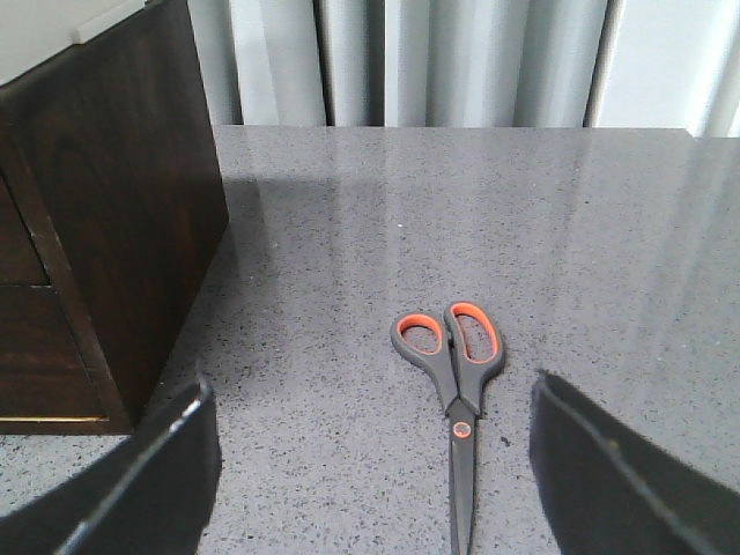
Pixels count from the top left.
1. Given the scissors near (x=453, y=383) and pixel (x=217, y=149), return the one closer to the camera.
the scissors near (x=453, y=383)
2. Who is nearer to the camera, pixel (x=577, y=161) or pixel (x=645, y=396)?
pixel (x=645, y=396)
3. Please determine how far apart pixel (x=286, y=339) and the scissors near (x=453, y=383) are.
12.7 centimeters
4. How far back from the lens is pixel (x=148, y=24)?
35.9 centimeters
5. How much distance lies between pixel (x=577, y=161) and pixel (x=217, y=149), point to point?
41.8 centimeters
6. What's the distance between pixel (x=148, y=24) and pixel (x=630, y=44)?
53.6 centimeters
